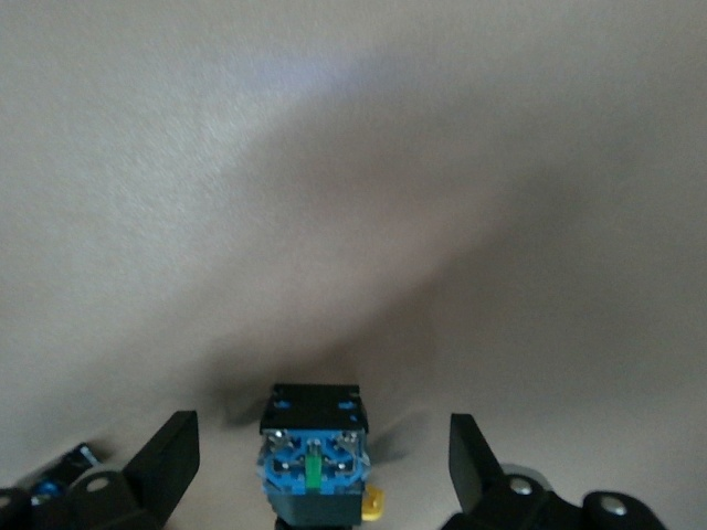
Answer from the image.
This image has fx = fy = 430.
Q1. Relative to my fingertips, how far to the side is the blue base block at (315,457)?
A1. Around 0.003 meters to the left.

